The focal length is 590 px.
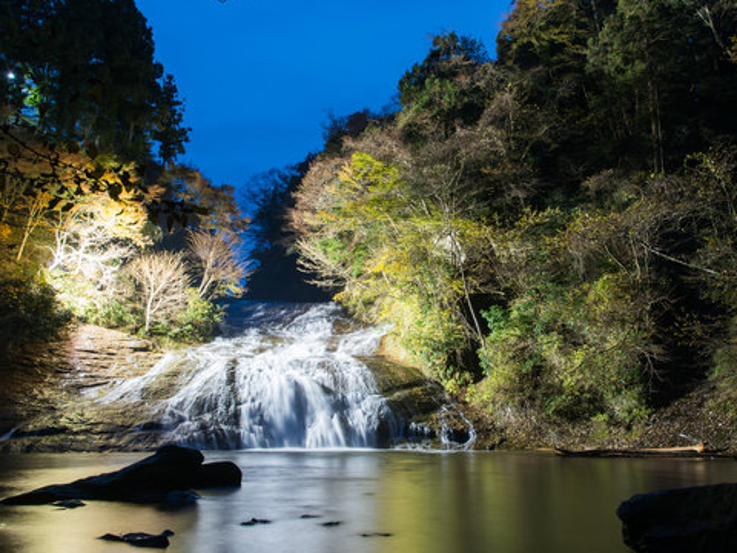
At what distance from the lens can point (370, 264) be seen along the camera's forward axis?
792 inches

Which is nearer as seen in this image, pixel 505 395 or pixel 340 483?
pixel 340 483

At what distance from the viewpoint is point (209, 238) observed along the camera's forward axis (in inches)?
1153

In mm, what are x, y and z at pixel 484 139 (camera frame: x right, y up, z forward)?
(3723, 4416, 18731)

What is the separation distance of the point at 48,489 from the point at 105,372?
11711mm

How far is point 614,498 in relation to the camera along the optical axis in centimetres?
693

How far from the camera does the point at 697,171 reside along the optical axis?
1462cm

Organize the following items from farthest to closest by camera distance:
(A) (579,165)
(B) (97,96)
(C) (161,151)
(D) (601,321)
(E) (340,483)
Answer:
(C) (161,151) > (A) (579,165) > (D) (601,321) > (E) (340,483) > (B) (97,96)

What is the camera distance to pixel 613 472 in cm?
946

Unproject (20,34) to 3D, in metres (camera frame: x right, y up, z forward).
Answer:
(-1.70, 1.18, 2.89)

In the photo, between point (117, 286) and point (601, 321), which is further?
point (117, 286)

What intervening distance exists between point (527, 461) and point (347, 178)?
13131 millimetres

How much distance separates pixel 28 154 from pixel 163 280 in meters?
6.51

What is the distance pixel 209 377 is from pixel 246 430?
242 centimetres

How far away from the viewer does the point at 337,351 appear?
22696mm

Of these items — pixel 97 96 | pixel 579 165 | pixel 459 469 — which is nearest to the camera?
pixel 97 96

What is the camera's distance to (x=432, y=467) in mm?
10963

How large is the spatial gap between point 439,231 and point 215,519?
12.9 m

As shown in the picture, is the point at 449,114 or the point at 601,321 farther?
the point at 449,114

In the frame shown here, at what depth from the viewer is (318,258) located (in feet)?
81.1

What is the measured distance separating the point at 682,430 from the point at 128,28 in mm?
31786

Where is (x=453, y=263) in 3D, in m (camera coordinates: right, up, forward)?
(2.60, 0.41, 17.91)

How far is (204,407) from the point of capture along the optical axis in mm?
15847
